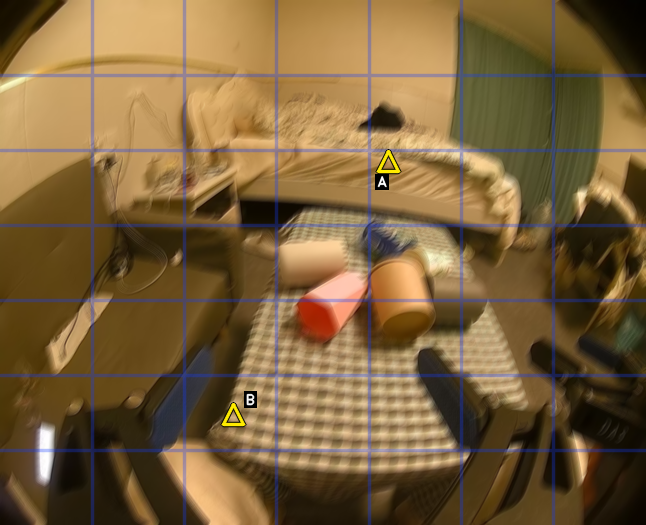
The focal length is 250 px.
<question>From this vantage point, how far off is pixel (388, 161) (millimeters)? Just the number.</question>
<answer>1205</answer>
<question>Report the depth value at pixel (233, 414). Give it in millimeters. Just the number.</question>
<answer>230</answer>
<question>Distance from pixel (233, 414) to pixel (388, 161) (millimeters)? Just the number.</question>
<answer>1338</answer>
